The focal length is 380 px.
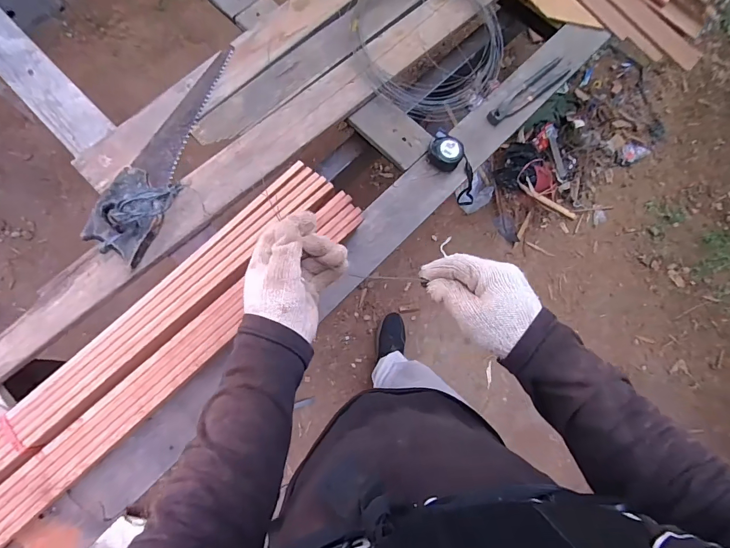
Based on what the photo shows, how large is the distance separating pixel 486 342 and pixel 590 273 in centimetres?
132.8

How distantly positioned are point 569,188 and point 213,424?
159.7cm

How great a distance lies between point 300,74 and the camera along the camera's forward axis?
0.74m

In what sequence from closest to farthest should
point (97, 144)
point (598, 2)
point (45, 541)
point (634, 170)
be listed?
point (45, 541) < point (97, 144) < point (598, 2) < point (634, 170)

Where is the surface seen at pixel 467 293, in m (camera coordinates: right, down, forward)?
(0.105, 0.020, 0.392)

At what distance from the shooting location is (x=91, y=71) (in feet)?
5.18

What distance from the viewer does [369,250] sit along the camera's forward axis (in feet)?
2.22

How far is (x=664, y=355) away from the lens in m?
1.39

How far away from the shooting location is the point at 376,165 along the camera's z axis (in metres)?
1.61

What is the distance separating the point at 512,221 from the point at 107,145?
1333 mm

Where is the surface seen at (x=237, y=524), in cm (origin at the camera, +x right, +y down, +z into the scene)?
(-10.1, 19.7, 30.0)

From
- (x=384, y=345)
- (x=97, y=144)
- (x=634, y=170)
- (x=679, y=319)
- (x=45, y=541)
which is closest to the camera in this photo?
(x=45, y=541)

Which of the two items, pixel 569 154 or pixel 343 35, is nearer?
pixel 343 35

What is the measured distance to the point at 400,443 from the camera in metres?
0.32

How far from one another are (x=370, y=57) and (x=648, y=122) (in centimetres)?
157.1

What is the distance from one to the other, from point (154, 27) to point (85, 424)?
6.582 ft

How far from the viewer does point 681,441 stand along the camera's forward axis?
1.071 feet

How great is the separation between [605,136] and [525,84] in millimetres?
1113

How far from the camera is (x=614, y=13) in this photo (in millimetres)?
871

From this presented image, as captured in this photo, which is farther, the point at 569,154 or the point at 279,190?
the point at 569,154

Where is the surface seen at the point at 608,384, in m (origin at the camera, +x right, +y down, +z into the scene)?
(0.217, 0.098, 0.340)

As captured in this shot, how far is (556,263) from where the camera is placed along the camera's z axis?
58.33 inches
